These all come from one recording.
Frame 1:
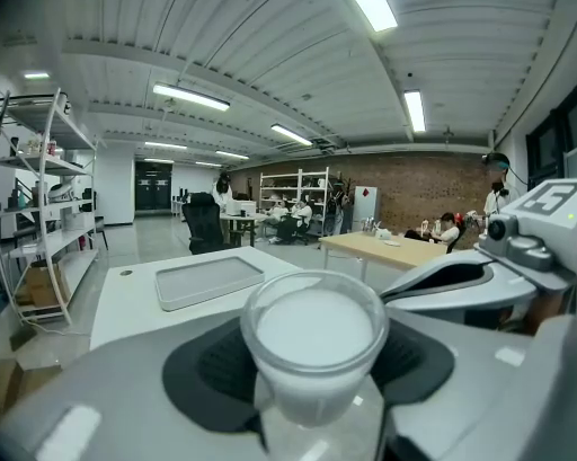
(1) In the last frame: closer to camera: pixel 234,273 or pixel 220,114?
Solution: pixel 234,273
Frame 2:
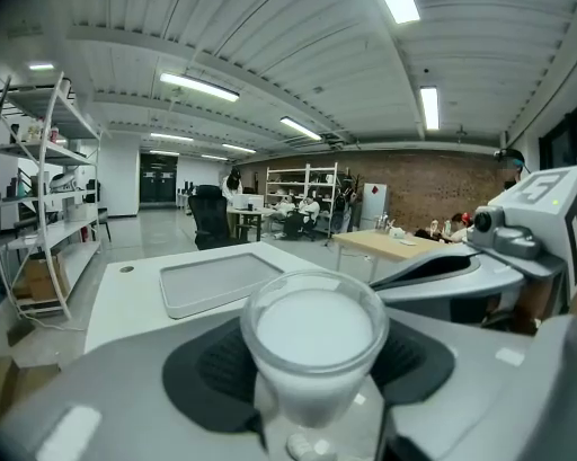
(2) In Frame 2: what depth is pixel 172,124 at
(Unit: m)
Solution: 3.06
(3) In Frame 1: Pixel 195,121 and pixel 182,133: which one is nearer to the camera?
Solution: pixel 195,121
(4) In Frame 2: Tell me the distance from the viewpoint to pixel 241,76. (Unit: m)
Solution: 1.43
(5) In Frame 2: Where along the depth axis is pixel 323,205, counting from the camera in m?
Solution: 3.36
